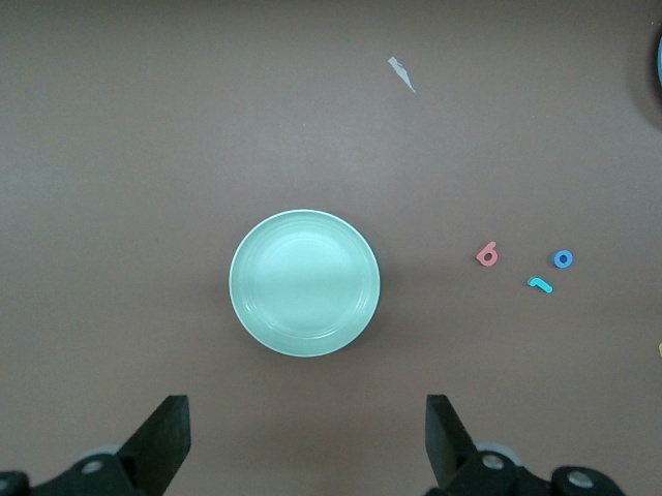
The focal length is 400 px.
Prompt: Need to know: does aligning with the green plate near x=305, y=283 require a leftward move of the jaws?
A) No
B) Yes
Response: B

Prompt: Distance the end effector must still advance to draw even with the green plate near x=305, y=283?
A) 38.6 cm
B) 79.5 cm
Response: A

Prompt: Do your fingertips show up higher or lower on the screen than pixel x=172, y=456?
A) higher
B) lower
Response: A

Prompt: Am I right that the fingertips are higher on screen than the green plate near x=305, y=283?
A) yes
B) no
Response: B

